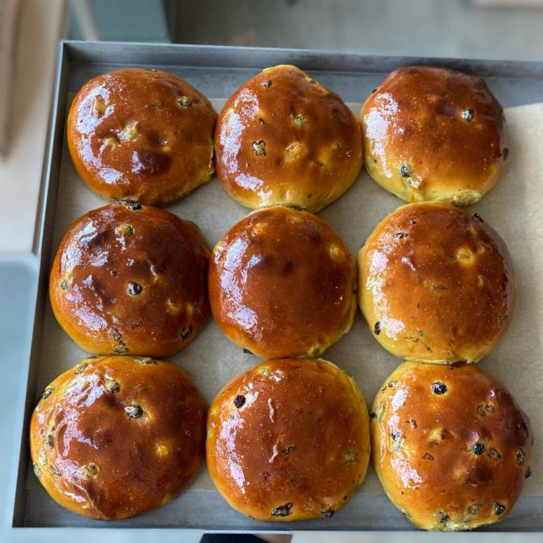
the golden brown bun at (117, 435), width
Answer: About 113 millimeters.
